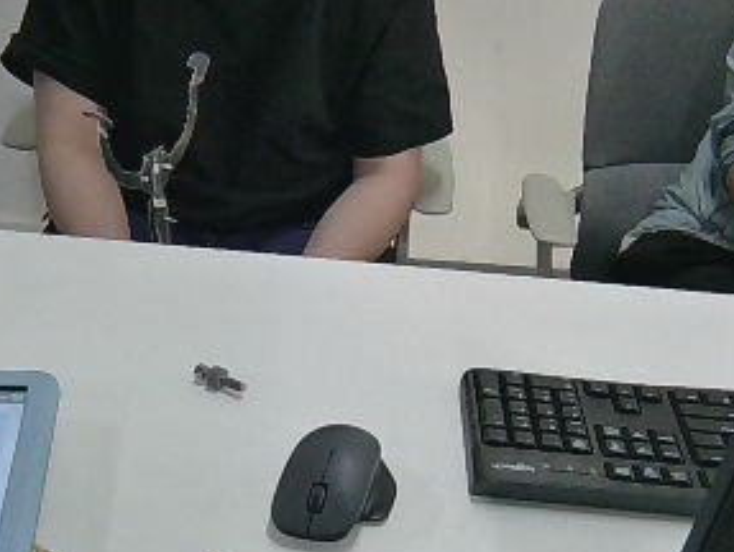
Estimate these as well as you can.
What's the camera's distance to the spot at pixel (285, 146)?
around 138.8 centimetres
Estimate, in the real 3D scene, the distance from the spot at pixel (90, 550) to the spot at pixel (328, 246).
around 73.6 centimetres
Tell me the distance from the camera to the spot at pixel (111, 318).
around 92.3 centimetres
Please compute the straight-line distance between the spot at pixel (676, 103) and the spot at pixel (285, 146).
around 53.7 centimetres
